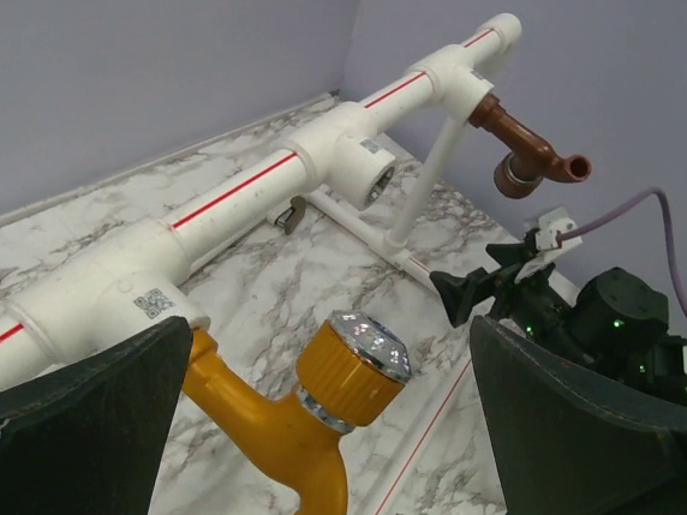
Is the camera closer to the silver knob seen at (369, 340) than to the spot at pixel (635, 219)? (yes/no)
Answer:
Yes
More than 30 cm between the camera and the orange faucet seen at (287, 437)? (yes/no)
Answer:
No
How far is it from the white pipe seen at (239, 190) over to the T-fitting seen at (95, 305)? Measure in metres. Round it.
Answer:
0.09 m
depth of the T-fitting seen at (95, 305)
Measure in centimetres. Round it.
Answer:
18 cm
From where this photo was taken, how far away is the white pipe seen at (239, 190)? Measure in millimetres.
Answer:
230 mm
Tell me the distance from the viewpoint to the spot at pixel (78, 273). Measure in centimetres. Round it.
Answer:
18 cm
